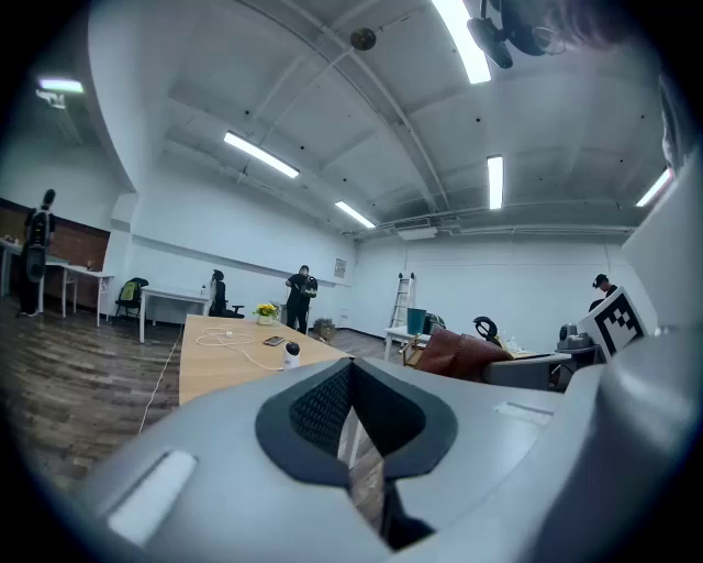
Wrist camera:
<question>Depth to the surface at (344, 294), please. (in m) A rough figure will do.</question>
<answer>5.18</answer>
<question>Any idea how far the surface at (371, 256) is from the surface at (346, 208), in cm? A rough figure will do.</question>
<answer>227</answer>
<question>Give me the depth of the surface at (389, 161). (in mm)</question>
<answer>2509</answer>
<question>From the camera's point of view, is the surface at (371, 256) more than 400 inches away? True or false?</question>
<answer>False.</answer>
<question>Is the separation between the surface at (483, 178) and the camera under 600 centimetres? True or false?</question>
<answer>True.</answer>
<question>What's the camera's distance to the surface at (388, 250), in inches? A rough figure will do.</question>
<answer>190</answer>
